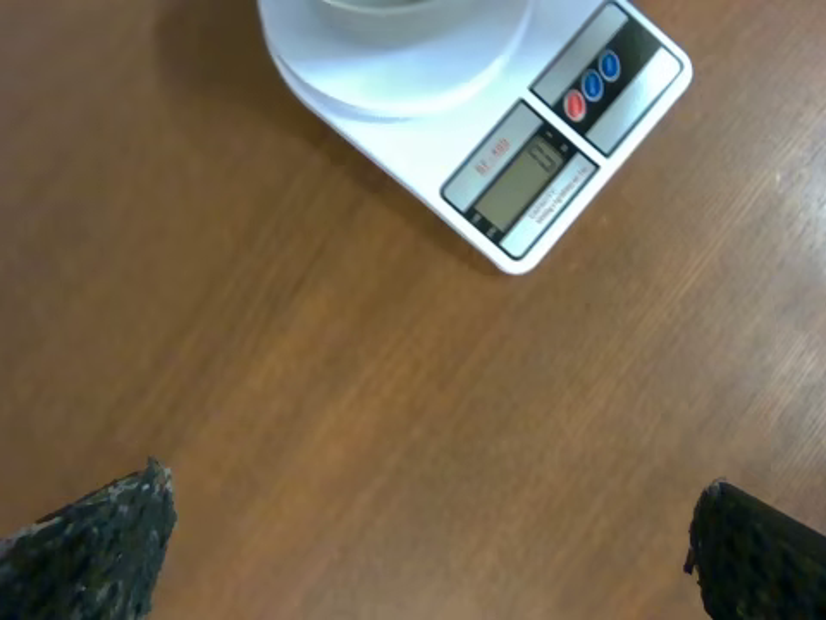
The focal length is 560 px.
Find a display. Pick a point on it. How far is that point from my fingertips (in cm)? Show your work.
Where the fingertips would meet: pixel (435, 508), depth ~ 9.5 cm
Display: pixel (530, 173), depth ~ 29.2 cm
Forward = object depth - fingertip depth = 29.2 - 9.5 = 19.7 cm
Right of the fingertips ~ 4.8 cm
Down from the fingertips ~ -10.5 cm
Distance = sqrt(forward**2 + right**2 + down**2) = sqrt(19.7**2 + 4.8**2 + (-10.5)**2) = 22.8 cm
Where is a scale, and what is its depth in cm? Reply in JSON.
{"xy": [503, 109], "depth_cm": 29.2}
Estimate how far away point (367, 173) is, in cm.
31.5
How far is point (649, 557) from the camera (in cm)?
28.6
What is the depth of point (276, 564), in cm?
29.3
